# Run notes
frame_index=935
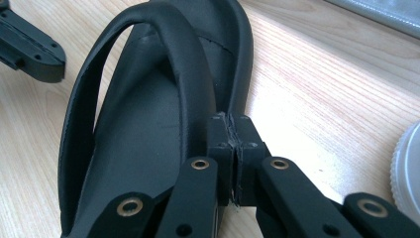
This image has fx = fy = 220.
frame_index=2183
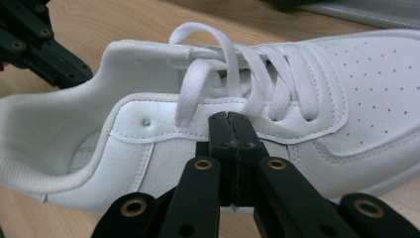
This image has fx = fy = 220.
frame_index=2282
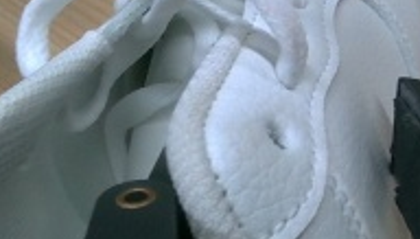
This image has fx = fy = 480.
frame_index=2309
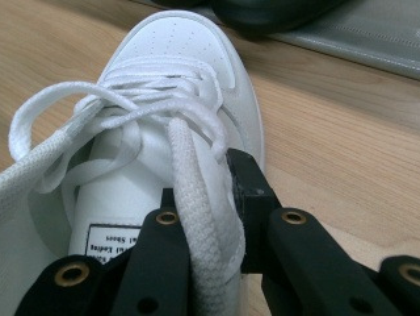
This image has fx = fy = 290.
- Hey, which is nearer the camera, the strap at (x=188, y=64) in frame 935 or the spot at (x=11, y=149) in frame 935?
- The strap at (x=188, y=64) in frame 935
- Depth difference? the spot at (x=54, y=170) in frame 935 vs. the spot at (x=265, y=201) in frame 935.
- 11.2 cm
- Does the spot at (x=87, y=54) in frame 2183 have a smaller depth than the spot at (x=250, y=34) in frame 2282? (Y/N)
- N
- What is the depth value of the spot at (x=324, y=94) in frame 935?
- 15.3 cm
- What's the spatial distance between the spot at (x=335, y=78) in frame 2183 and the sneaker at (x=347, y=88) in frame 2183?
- 0.9 cm
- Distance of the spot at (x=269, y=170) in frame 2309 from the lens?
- 18.2 cm
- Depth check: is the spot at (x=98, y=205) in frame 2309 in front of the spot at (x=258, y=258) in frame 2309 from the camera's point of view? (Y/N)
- N
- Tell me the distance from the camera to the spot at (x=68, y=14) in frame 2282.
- 25.7 cm
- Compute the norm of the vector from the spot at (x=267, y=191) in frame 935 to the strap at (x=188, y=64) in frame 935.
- 6.2 cm
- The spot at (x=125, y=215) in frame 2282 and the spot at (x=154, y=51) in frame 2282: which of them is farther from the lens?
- The spot at (x=154, y=51) in frame 2282
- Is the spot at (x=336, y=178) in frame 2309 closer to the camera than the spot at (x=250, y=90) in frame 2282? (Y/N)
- N
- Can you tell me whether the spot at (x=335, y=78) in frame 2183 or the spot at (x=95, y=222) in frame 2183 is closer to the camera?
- The spot at (x=335, y=78) in frame 2183
